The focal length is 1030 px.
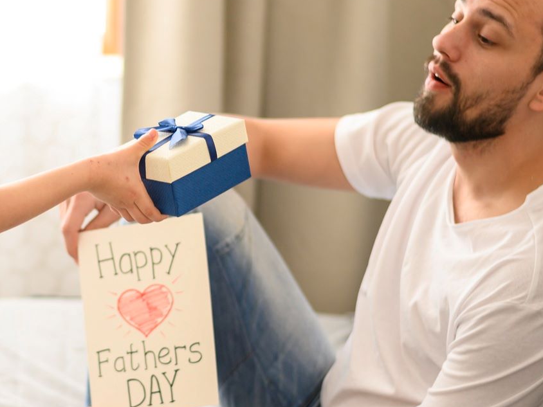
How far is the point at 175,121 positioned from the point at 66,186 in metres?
0.22

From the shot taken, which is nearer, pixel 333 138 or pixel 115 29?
pixel 333 138

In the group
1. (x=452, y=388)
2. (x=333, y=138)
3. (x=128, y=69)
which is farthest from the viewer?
(x=128, y=69)

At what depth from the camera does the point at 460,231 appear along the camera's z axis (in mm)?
1371

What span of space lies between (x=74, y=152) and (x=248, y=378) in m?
1.02

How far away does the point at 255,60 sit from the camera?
223 cm

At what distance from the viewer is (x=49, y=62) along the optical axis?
7.59 ft

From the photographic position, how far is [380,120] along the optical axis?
5.46 feet

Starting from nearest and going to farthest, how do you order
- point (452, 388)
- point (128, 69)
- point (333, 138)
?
point (452, 388)
point (333, 138)
point (128, 69)

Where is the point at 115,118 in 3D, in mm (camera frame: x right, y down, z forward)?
(-361, -198, 2378)

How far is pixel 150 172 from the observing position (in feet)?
4.33

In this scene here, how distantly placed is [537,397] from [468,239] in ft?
0.71

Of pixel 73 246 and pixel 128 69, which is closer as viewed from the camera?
pixel 73 246

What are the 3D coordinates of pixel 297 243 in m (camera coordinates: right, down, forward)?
(0.06, 0.09, 2.30)

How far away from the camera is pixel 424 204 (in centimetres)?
149

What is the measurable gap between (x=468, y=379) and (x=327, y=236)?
106cm

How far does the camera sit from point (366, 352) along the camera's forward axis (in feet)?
4.86

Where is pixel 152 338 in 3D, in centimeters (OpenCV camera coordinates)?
(-15, 18, 133)

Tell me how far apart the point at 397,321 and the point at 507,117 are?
317 millimetres

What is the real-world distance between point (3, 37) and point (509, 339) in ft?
4.80

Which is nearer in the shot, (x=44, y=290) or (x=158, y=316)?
(x=158, y=316)

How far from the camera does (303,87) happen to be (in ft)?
7.48

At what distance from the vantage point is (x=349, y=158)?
65.8 inches
